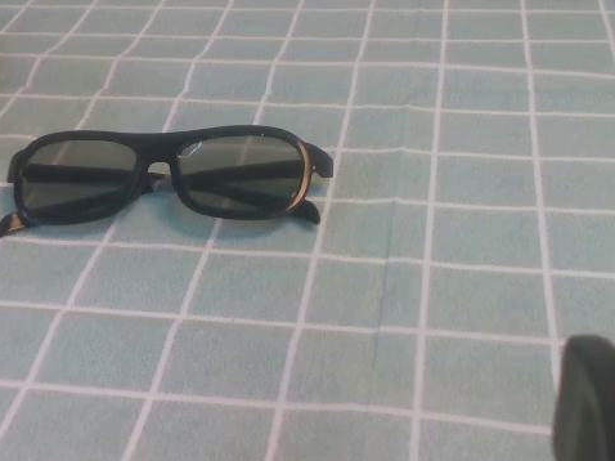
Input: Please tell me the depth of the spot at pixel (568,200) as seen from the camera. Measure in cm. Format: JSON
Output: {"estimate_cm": 36.2}
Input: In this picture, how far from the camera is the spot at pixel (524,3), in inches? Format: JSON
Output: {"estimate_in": 20.4}
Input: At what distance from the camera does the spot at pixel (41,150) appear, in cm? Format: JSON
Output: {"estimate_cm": 39.4}
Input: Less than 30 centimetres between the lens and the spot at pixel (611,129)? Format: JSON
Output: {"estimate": false}
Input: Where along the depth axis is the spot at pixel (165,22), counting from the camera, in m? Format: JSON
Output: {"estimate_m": 0.531}
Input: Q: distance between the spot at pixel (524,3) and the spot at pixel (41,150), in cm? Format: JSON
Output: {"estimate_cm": 32.1}
